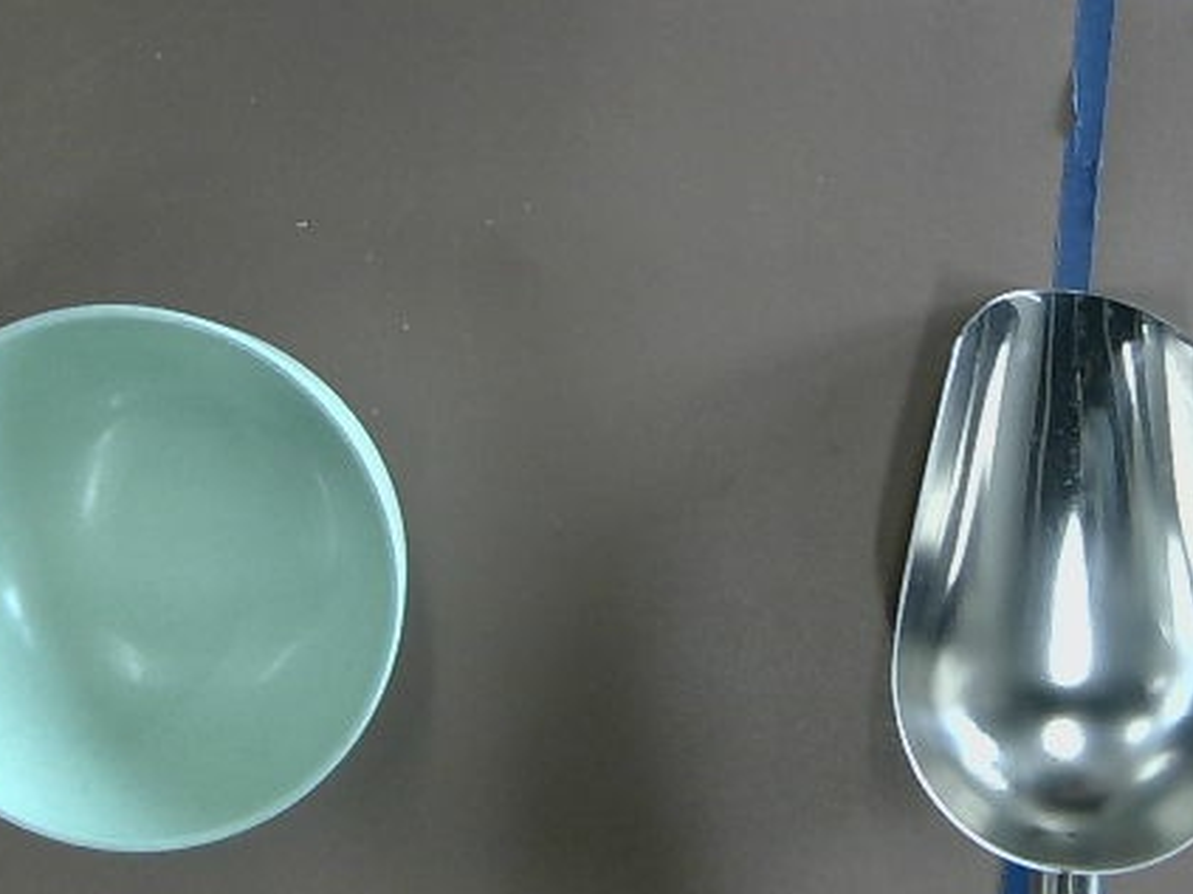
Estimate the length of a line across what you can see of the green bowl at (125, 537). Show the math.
True size ~ 14.0 cm
Edges: (126, 305), (126, 850)
Size in the image = 850 - 305 = 545 px
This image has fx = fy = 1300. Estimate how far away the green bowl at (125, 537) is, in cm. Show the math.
Depth = focal length * true size / size in the image = 1300 * 14.0 / 545 = 33.4 cm
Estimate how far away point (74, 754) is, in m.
0.348
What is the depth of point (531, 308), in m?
0.365
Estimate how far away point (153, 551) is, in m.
0.366
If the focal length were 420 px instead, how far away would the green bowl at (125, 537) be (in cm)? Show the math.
Depth = focal length * true size / size in the image = 420 * 14.0 / 545 = 10.8 cm
